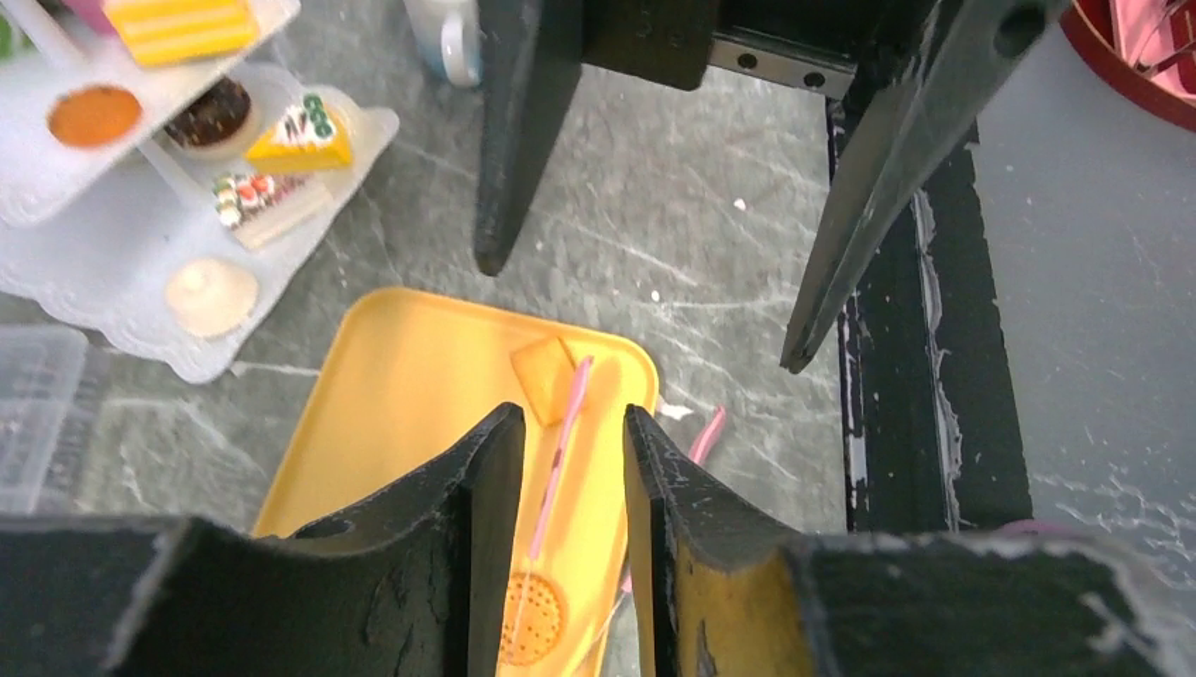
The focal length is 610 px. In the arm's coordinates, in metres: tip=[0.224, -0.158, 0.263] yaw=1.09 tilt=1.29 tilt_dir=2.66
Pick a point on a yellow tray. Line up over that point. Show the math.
Yellow tray: pixel (416, 377)
Spot straight below the gripper: (589, 527)
Gap right in the image ≈ -0.119 m
Gap up in the image ≈ 0.096 m
Image right, in the arm's axes = (cos(yaw), sin(yaw)) = (cos(1.09), sin(1.09)) = (0.462, 0.887)
Image up, in the arm's axes = (-sin(yaw), cos(yaw)) = (-0.887, 0.462)
Move = gap right × image right + gap up × image up = -0.119 × (0.462, 0.887) + 0.096 × (-0.887, 0.462) = (-0.140, -0.061) m
Target = tip + move = (0.224, -0.158) + (-0.140, -0.061) = (0.084, -0.219) m
Length of the move = √((-0.140)² + (-0.061)²) = 0.153 m
Lined up to begin with (within 0.02 m)? 0.153 ≥ 0.02, so no
